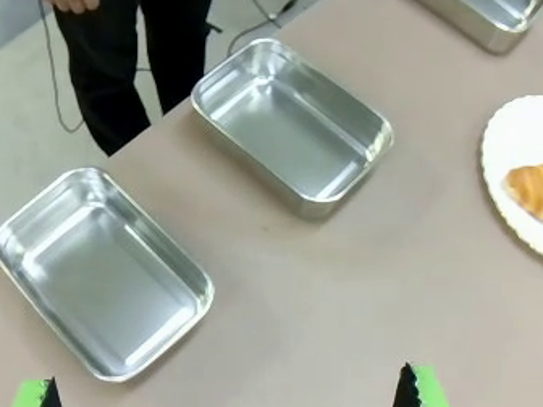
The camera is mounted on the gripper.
The surface at (x=411, y=294) is at a depth of 552mm.
The distance separating the surface at (x=411, y=294) and the surface at (x=46, y=99) is roughly 1497mm.
The range from the camera to the surface at (x=294, y=268) is 553mm.
